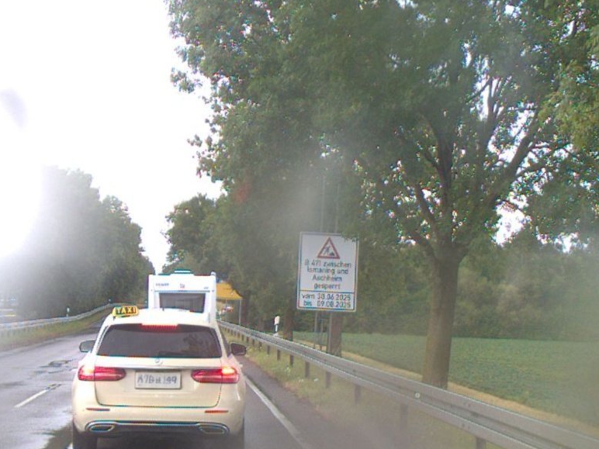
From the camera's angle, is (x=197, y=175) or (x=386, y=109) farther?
(x=197, y=175)

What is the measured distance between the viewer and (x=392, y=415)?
1748 cm

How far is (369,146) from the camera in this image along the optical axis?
24663 mm

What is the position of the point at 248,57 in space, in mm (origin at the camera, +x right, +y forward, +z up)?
(-1106, 27168, 3415)

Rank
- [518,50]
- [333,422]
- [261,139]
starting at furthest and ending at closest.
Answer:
1. [518,50]
2. [261,139]
3. [333,422]

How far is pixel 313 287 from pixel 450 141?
13.9 metres

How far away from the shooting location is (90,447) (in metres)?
12.1

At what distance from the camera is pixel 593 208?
78.8 ft

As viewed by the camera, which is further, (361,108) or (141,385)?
(361,108)

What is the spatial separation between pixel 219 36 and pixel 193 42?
3.12m

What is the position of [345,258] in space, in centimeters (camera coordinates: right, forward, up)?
(157, 4259, -110)

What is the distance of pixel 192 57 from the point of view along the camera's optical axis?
2827 cm

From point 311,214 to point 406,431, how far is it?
29407mm

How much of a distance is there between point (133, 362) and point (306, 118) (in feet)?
44.9

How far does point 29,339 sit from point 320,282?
57.9 ft

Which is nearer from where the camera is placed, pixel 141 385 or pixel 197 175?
pixel 141 385

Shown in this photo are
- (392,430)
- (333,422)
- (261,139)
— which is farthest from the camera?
(261,139)

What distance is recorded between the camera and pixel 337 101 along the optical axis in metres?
24.6

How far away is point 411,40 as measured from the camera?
95.2 ft

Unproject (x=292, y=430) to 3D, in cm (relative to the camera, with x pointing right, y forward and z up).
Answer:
(-9, 1598, -251)

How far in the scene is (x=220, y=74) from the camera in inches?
1049

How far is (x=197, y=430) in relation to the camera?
12.3 meters

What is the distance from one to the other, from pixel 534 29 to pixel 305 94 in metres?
5.73
